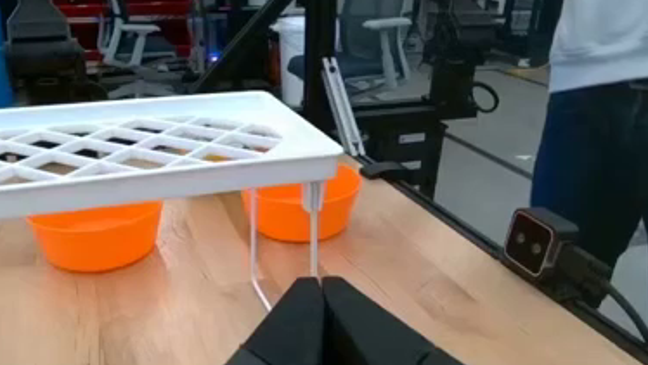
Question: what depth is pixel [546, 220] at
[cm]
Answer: 45.1 cm or so.

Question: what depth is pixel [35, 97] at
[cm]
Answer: 64.3 cm or so.

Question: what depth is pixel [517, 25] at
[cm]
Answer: 429.4 cm or so.

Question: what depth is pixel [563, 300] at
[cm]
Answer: 44.5 cm or so.

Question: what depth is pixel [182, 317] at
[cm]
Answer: 39.3 cm or so.

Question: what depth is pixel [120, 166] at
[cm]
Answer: 24.7 cm or so.

